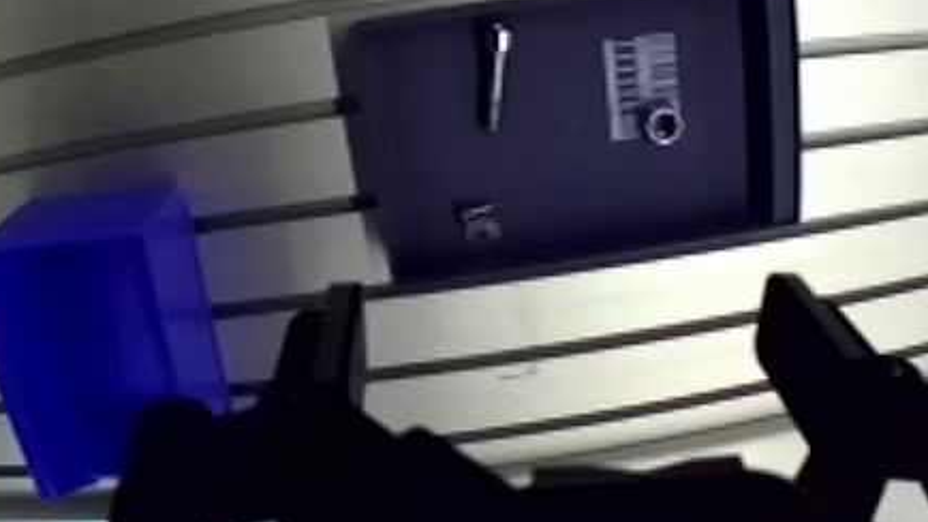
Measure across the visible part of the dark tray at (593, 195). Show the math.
True span ≈ 22.0 cm
Opposite edges: (353, 155), (797, 98)
Span in pixels = sqrt((797 - 353)^2 + (155 - 98)^2) = 448 px
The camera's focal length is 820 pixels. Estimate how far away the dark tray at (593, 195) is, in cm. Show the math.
Depth = focal length * true span / span in pixels = 820 * 22.0 / 448 = 40.3 cm
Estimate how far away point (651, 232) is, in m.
0.410
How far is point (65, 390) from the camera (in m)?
0.427
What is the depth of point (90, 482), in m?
0.426
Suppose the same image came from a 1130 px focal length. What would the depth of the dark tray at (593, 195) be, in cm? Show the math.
Depth = focal length * true span / span in pixels = 1130 * 22.0 / 448 = 55.5 cm
